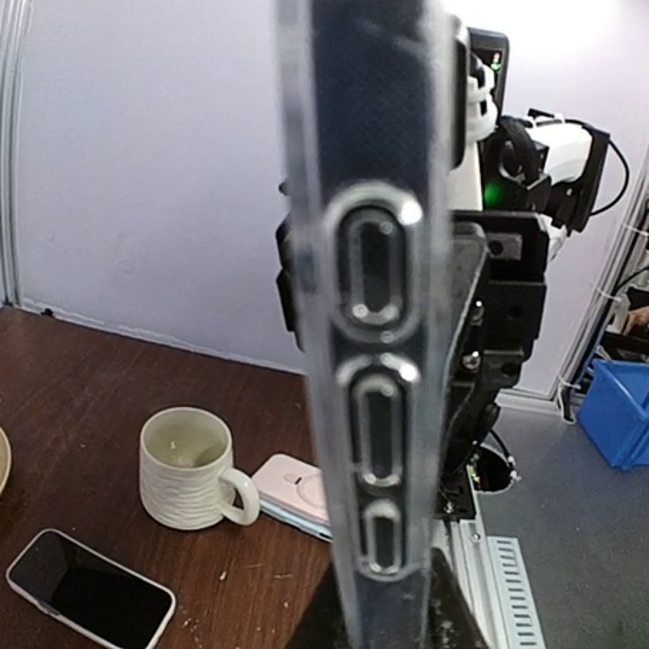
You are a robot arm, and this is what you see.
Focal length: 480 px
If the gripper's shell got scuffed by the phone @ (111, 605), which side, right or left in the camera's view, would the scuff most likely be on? Left.
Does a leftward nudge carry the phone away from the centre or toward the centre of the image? Away from the centre.
